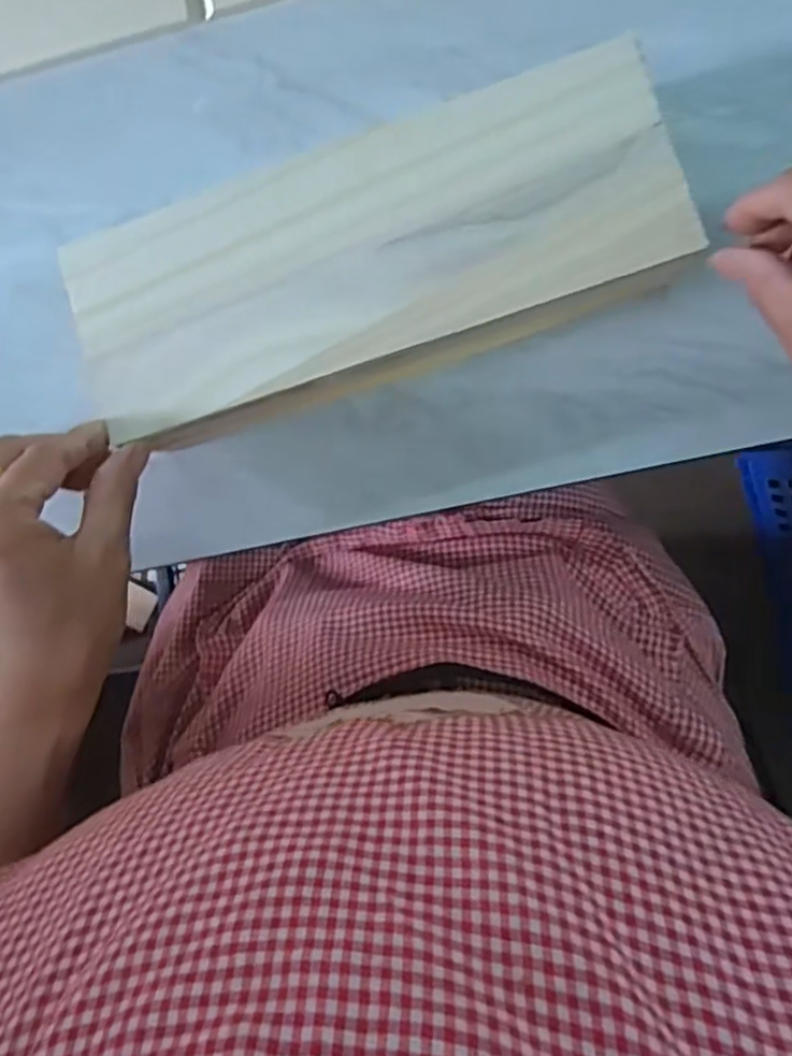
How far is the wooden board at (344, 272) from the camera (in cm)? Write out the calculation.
Edges: (87, 374), (677, 150)
Physical size: about 29.2 cm
Size in pixels = sqrt((677 - 87)^2 + (374 - 150)^2) = 631 px
Focal length: about 740 px
Distance from the camera = focal length * physical size / size in pixels = 740 * 29.2 / 631 = 34.2 cm
